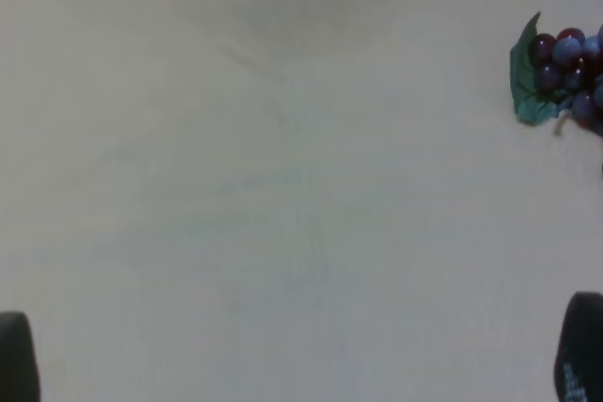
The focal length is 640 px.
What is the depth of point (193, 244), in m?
0.39
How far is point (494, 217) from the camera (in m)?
0.41
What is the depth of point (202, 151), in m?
0.43
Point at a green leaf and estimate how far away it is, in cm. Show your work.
Position in the image: (533, 109)
Edges: (521, 35), (538, 123)
Size in the image = sqrt((538 - 521)**2 + (123 - 35)**2) = 90 px
Real size ~ 6.2 cm
Depth = focal length * real size / size in the image = 640 * 6.2 / 90 = 44.1 cm
